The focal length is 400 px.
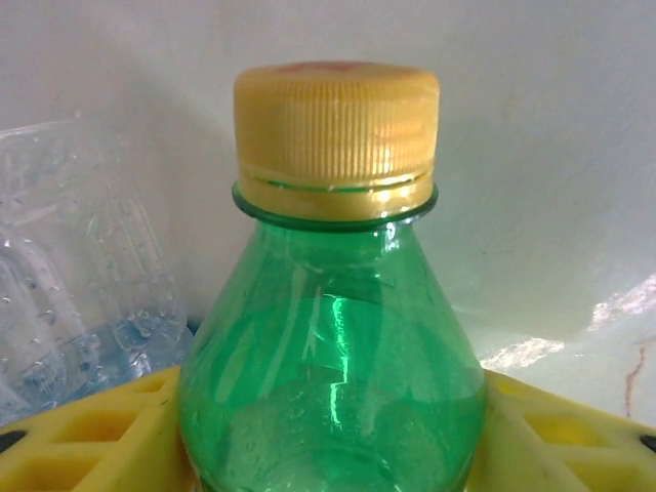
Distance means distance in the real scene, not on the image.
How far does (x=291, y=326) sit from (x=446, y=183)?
4.7 cm

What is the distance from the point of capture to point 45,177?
14.1cm

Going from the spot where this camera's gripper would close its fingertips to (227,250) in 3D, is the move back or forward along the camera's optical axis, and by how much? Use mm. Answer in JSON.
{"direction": "forward", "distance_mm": 29}

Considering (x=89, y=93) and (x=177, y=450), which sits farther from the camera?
(x=89, y=93)

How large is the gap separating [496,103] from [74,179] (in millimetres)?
133

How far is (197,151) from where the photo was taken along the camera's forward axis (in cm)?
11.1

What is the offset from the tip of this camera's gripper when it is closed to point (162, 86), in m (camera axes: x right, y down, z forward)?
(-0.045, -0.076, 0.012)

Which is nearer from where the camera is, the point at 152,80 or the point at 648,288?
the point at 648,288

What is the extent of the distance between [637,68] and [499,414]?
0.209 ft

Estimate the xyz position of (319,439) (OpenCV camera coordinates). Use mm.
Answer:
(-1, 31, 64)

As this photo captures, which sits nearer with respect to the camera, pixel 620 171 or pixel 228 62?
pixel 620 171

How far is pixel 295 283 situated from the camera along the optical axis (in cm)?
6.8

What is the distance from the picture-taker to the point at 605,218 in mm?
79

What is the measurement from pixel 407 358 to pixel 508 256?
0.128 ft

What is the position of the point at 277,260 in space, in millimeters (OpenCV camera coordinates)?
(-8, 3, 70)

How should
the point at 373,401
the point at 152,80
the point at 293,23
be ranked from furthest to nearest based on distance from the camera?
the point at 152,80
the point at 293,23
the point at 373,401

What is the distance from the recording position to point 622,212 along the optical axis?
0.08 meters

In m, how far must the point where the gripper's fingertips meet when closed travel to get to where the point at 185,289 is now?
0.07

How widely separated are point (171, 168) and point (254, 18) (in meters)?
0.05

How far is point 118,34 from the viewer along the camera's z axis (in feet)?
0.34

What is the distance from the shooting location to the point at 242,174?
70mm

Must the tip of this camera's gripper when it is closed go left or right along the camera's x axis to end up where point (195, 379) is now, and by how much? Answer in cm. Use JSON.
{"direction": "left", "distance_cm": 2.5}

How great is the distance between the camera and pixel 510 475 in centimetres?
6.5

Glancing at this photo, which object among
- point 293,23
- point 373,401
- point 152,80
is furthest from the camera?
point 152,80

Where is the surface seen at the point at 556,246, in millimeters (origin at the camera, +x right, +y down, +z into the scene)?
(49, 0, 85)

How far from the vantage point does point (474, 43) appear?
7.5cm

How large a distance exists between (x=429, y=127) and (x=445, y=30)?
0.078 ft
